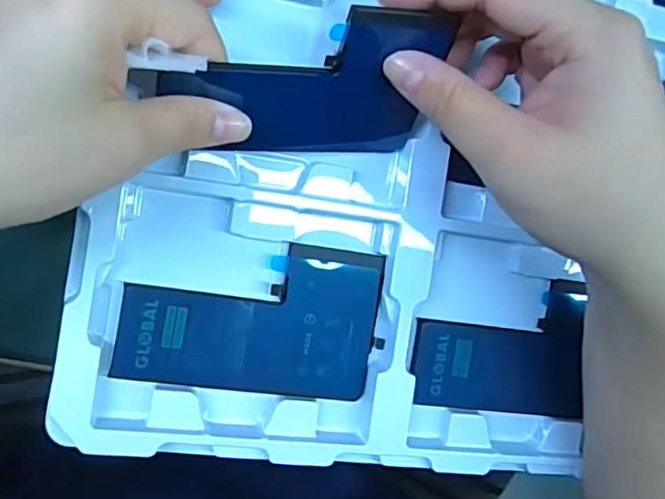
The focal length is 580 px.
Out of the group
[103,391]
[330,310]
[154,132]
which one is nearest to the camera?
[154,132]

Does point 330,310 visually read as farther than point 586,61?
Yes

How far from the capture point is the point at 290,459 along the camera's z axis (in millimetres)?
252

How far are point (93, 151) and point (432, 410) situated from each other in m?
0.197

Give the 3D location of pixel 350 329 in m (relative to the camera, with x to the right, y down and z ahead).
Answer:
(0.007, 0.035, 0.262)

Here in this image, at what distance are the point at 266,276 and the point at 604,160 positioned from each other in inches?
5.25

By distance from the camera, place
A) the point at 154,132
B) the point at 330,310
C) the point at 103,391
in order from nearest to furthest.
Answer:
the point at 154,132
the point at 103,391
the point at 330,310

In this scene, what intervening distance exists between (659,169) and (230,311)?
0.530ft

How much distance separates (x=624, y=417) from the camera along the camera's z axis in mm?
263

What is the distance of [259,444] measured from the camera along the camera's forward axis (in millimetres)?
247

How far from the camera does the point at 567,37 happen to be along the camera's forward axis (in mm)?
190

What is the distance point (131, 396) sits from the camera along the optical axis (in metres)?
0.240

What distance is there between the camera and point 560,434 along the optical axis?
0.295 metres

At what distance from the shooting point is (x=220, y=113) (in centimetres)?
20.6

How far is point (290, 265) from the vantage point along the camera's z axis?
25.2 cm

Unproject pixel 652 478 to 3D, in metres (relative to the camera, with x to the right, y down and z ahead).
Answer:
(0.134, 0.097, 0.270)

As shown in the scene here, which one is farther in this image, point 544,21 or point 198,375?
point 198,375

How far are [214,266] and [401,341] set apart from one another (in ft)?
0.287

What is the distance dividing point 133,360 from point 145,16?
13.5 cm

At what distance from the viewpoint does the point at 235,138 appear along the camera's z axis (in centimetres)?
21.5

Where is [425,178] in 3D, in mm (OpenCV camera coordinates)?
(40, -31, 261)

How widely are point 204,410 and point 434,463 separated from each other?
0.348ft

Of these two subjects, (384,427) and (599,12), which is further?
(384,427)
